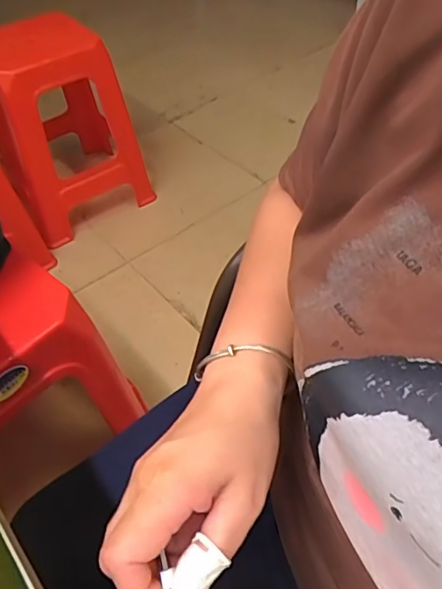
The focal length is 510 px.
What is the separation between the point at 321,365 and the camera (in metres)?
0.25

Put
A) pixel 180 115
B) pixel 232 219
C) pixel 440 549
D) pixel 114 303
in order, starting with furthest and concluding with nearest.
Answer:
pixel 180 115, pixel 232 219, pixel 114 303, pixel 440 549

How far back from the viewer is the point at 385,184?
0.24m

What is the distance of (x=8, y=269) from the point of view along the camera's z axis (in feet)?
2.20

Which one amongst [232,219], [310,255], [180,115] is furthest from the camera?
[180,115]

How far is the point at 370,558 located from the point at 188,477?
0.345 ft

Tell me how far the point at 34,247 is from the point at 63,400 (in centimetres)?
47.3

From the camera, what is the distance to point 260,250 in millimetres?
400

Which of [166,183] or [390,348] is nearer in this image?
[390,348]

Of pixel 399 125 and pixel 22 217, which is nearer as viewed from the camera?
pixel 399 125

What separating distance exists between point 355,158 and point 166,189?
1269mm

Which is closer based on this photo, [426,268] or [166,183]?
[426,268]

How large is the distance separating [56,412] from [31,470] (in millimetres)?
119

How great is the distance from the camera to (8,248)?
2.237 ft

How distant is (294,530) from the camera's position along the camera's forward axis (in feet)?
1.22

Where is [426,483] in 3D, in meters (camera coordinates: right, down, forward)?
(0.084, 0.077, 0.212)

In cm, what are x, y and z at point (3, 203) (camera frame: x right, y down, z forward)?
(-54.1, -22.5, 125.4)

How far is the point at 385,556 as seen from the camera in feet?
0.83

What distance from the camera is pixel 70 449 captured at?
3.393 feet

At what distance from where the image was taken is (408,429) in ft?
0.73

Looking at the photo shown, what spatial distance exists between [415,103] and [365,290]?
88mm

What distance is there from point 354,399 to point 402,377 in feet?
0.08

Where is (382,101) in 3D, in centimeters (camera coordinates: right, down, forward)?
(7.6, -9.1, 24.3)
